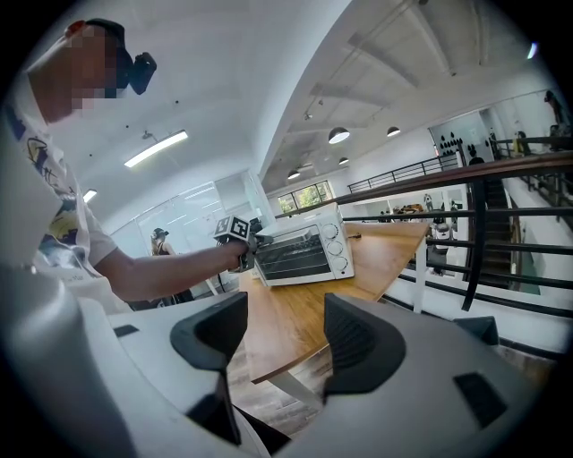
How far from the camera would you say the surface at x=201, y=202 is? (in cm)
312
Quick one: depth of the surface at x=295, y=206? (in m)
6.16
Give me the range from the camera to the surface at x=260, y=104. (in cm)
183
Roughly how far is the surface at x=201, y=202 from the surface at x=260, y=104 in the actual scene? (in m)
2.62
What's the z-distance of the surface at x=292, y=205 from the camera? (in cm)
615
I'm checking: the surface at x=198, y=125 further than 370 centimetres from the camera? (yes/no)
No
